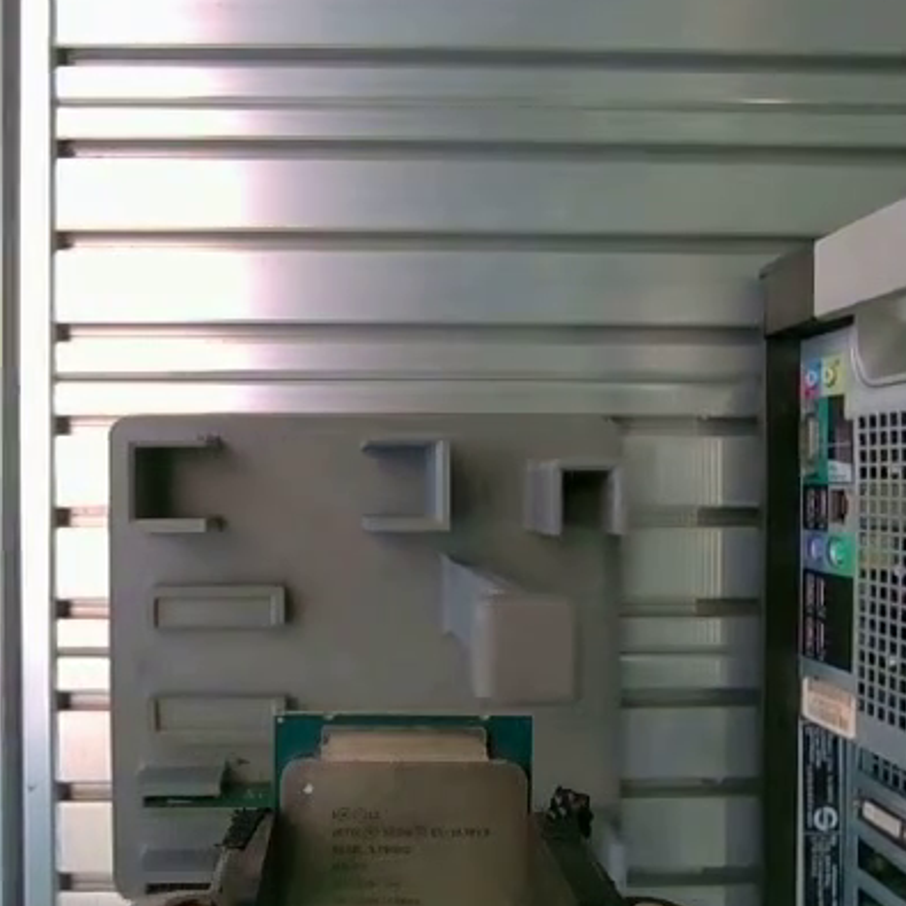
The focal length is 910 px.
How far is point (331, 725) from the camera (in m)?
0.167
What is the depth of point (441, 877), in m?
0.154
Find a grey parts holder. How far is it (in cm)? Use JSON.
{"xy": [313, 604], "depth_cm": 38.6}
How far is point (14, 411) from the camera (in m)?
0.392
